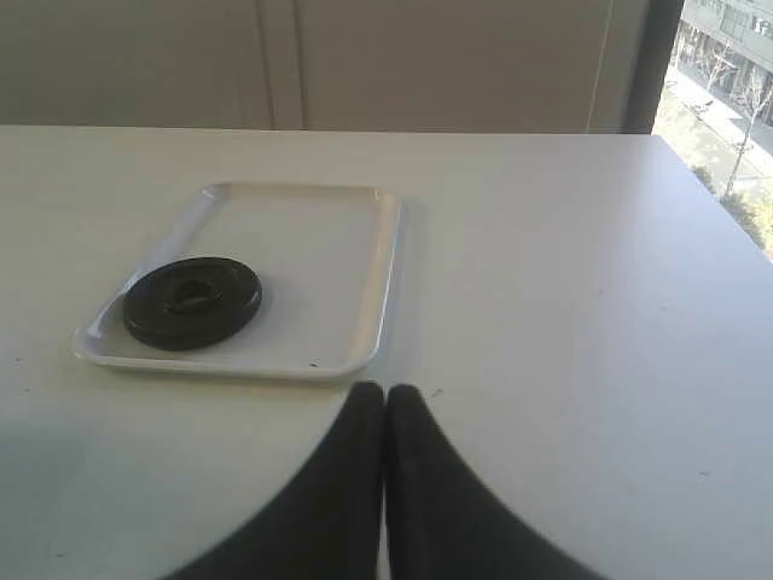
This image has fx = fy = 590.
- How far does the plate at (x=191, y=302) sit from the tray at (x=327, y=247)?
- Roughly 12 centimetres.
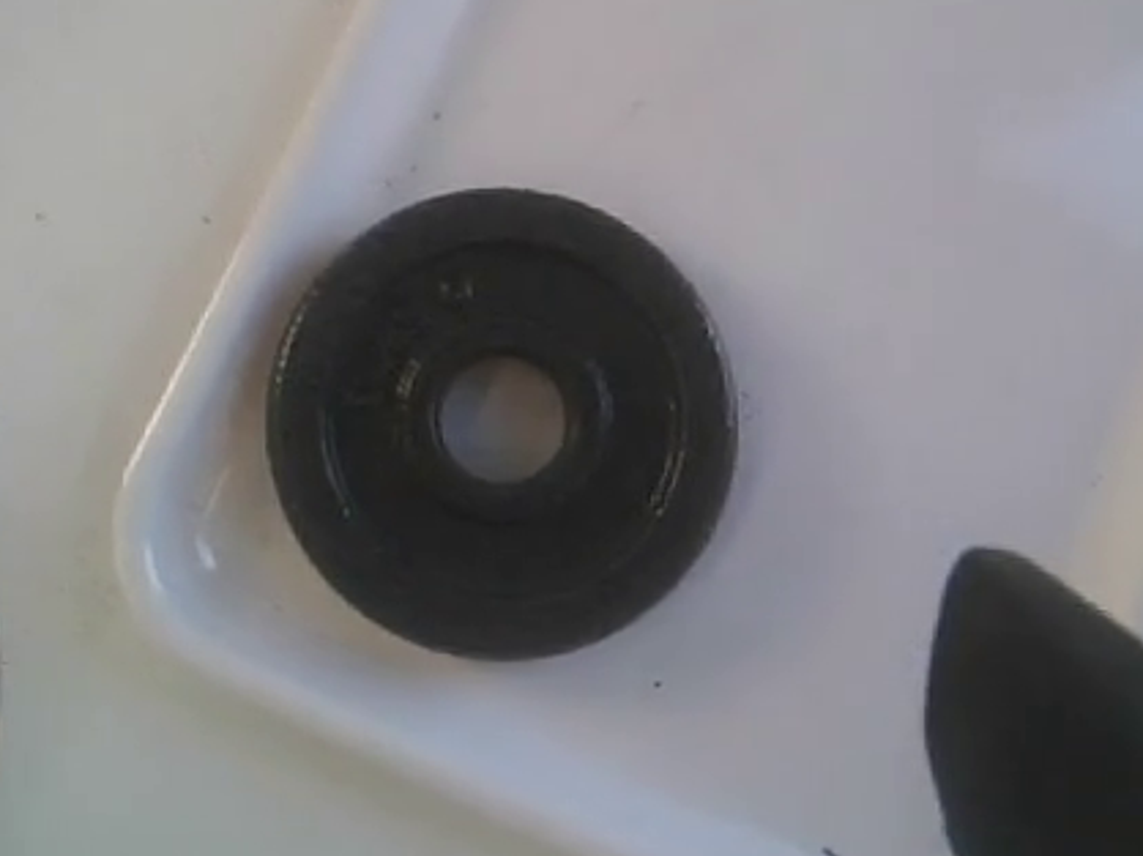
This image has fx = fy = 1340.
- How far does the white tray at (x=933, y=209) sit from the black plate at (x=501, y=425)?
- Roughly 10 centimetres.
